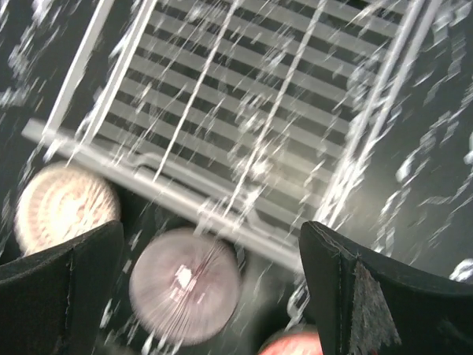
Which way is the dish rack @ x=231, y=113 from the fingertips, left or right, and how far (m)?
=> 0.016 right
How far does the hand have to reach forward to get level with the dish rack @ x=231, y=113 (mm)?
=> 222
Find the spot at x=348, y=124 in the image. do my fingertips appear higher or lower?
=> lower
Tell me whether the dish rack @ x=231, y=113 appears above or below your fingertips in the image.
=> above
